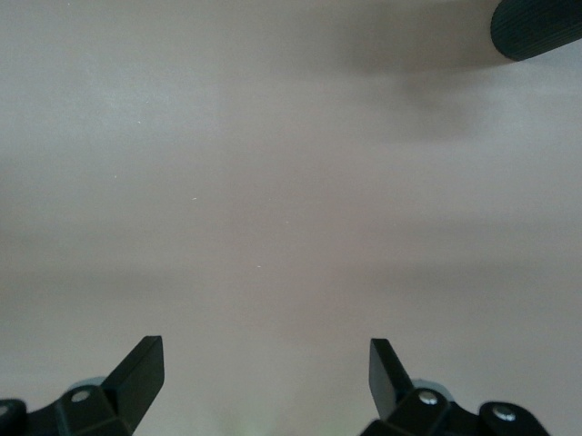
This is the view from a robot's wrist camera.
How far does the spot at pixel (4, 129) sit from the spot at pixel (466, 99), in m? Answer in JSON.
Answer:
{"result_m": 0.726}
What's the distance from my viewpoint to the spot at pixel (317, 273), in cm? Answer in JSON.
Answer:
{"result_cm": 59.2}
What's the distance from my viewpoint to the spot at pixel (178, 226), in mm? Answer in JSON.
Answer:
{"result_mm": 580}
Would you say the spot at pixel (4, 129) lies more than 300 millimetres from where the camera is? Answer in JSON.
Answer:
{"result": true}
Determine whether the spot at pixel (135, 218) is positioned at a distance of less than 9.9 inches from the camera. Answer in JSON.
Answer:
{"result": false}
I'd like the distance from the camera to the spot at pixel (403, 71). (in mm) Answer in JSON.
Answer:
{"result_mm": 528}
